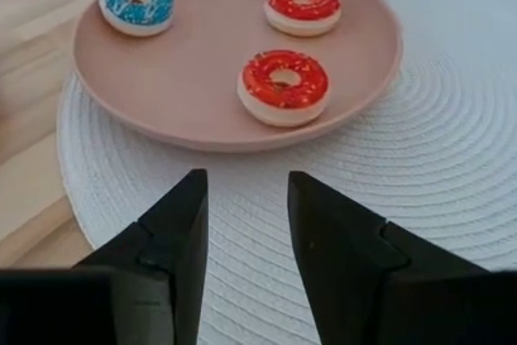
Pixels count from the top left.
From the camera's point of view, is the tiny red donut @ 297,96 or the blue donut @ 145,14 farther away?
the blue donut
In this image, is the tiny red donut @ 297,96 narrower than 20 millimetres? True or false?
false
